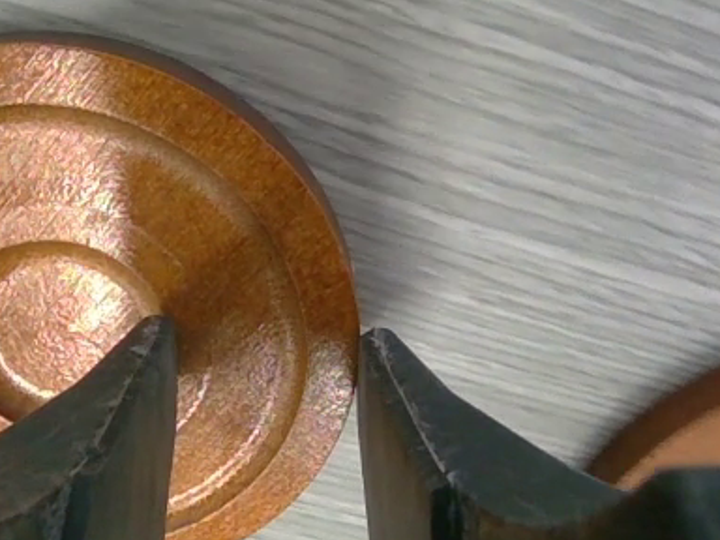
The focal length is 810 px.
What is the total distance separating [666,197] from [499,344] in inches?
1.62

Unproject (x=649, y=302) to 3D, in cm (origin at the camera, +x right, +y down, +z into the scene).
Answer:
(5.6, 0.6, 16.3)

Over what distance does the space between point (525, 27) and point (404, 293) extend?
0.173 ft

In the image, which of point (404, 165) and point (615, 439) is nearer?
point (404, 165)

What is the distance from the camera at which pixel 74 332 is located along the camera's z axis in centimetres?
14.4

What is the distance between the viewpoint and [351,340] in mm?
148

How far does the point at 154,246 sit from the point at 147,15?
1.52 inches

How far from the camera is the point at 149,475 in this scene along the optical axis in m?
0.109

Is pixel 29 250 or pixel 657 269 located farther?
pixel 657 269

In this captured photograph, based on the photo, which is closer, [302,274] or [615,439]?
[302,274]

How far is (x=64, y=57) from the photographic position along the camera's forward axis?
123mm

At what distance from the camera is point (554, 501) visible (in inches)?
2.91

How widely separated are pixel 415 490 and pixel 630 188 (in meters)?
0.090

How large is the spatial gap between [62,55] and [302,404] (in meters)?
0.075

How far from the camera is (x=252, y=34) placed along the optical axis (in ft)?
0.438

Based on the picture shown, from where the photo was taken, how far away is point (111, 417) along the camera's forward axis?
0.096 metres

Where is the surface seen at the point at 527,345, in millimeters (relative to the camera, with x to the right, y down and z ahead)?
(33, 15, 164)

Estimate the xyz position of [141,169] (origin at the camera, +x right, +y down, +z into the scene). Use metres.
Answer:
(-0.036, -0.017, 0.132)

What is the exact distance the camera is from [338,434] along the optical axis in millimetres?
156

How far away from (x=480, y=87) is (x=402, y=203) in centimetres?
2.5

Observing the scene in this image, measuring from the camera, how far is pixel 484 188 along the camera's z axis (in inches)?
5.87
